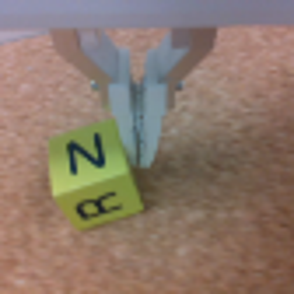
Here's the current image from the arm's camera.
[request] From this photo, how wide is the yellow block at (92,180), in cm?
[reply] 3.3 cm
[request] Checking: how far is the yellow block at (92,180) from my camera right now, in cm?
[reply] The camera is 15.6 cm from the yellow block at (92,180).
